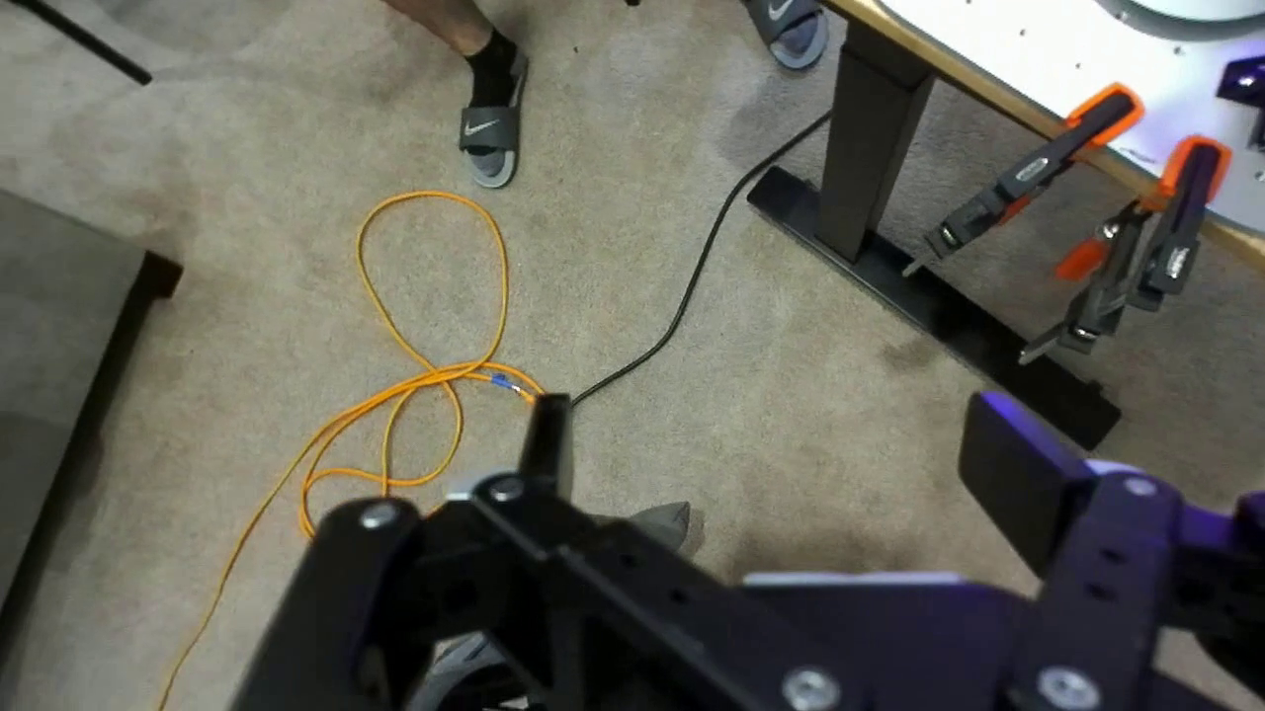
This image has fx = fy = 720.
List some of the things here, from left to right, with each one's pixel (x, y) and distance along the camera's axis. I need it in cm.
- gray cabinet: [75, 298], 123.9 cm
- black sock: [491, 66], 134.2 cm
- gray slide sandal: [497, 128], 136.5 cm
- black orange clamp: [1115, 110], 42.5 cm
- black orange clamp: [1127, 271], 47.8 cm

